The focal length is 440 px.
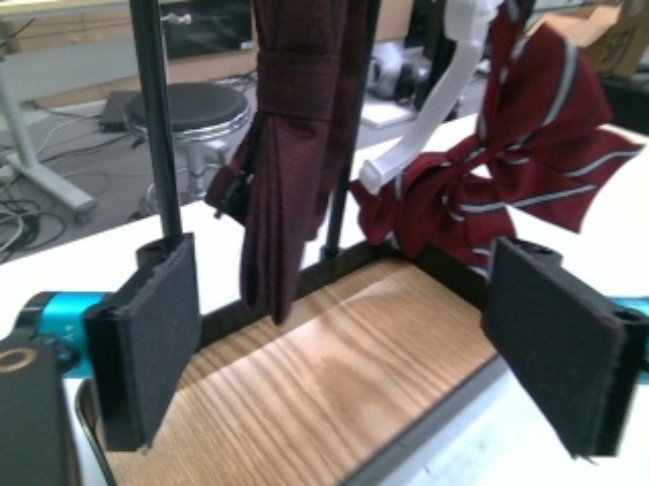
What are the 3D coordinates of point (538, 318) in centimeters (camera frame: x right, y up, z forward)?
(4.1, -1.5, 8.7)

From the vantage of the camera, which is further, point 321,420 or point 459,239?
point 459,239

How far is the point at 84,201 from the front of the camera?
1.349 m

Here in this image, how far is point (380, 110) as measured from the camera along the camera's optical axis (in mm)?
2252

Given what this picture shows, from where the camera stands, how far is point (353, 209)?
1.138ft

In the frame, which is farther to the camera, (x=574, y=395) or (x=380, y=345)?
(x=380, y=345)

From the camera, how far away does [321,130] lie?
11.9 cm

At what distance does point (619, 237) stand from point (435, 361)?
8.44 inches

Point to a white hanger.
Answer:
[435, 112]

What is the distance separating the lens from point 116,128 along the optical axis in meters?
1.942

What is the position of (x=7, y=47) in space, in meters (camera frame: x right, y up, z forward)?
(-1.039, 0.642, 1.371)

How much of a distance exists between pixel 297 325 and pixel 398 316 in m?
0.056

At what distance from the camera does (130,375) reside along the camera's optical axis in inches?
2.87

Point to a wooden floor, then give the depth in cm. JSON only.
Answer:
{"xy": [345, 365], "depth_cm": 21.6}

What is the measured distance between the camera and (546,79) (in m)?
0.211

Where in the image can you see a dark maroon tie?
(295, 130)

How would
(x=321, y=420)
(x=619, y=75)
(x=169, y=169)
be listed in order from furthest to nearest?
(x=619, y=75) > (x=321, y=420) > (x=169, y=169)

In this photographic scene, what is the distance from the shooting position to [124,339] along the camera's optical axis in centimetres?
7.2

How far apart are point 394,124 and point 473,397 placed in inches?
82.07

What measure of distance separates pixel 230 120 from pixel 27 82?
847 mm
